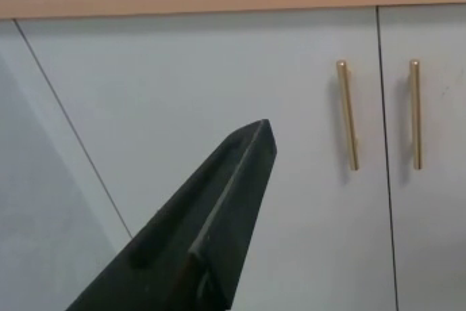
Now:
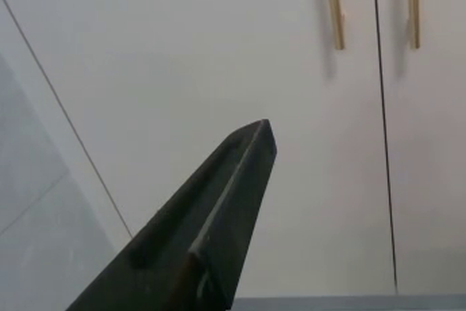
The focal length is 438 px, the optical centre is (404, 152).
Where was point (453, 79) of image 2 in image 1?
[450, 184]
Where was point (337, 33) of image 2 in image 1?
[351, 154]
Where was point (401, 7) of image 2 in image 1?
[406, 132]
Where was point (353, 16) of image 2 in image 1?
[365, 139]
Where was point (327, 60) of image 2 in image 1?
[342, 170]
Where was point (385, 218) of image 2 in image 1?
[390, 287]
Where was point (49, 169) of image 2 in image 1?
[99, 252]
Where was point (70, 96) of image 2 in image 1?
[120, 194]
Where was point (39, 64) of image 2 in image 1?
[96, 171]
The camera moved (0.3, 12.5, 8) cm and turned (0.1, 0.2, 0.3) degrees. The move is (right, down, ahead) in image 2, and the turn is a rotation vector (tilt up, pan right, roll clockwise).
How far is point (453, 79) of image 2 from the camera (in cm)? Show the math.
Same point in image 1: (450, 184)
Lens distortion: small
Corrected for the turn = (450, 184) rotated by (-0.1, -0.2, -0.3) degrees = (449, 185)
Disparity in y = 185 - 79 = 106 px
Pixels from centre = 185 - 152 = 33 px
Depth = (focal length · move down - pixels from centre · move ahead) / disparity = (438 · 12.5 - 33 · 8) / 106 = (5475 - 264) / 106 = 5211 / 106 = 49.2 cm
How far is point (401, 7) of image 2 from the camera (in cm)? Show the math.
Same point in image 1: (406, 132)
Lens distortion: small
Corrected for the turn = (406, 132) rotated by (-0.1, -0.2, -0.3) degrees = (404, 133)
Disparity in y = 133 - 7 = 126 px
Pixels from centre = 133 - 152 = -19 px
Depth = (focal length · move down - pixels from centre · move ahead) / disparity = (438 · 12.5 - (-19) · 8) / 126 = (5475 - (-152)) / 126 = 5627 / 126 = 44.7 cm
